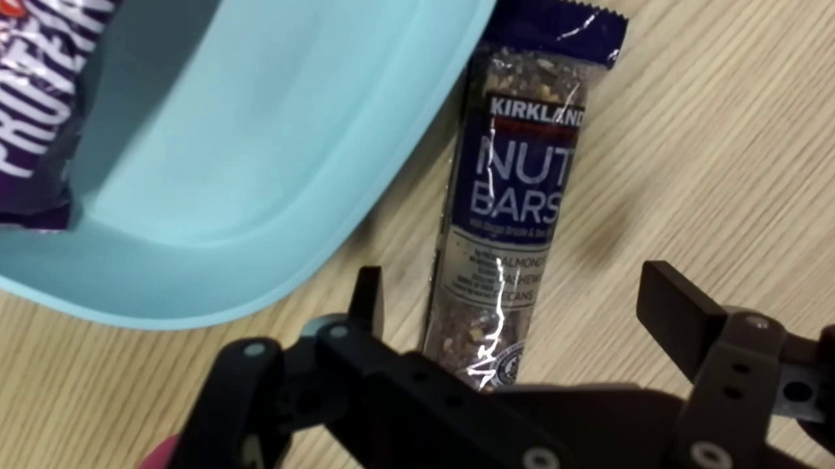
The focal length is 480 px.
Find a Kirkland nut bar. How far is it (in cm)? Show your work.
Position in the image: (552, 40)
Endpoints: (453, 171), (560, 205)
Apparent size = √((560 - 453)² + (205 - 171)²) = 112 px
True size ≈ 3.6 cm
Distance = focal length × true size / apparent size = 480 × 3.6 / 112 = 15.4 cm
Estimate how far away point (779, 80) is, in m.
0.162
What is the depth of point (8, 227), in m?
0.141
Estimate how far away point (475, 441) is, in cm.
7.3
